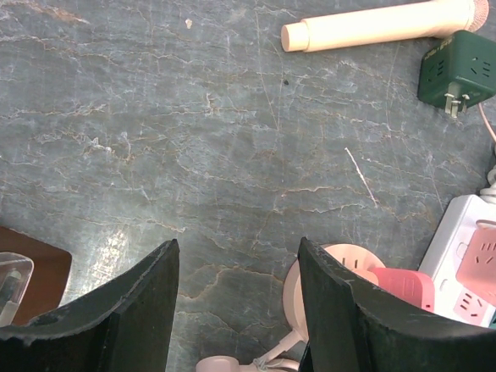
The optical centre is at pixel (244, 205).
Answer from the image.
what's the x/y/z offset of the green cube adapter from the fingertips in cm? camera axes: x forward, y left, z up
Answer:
20.6, -21.2, 14.8
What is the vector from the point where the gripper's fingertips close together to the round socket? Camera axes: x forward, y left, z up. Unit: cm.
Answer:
18.6, -10.2, -2.9
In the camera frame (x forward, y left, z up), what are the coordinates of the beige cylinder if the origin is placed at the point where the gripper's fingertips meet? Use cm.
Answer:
22.3, -14.0, 20.3
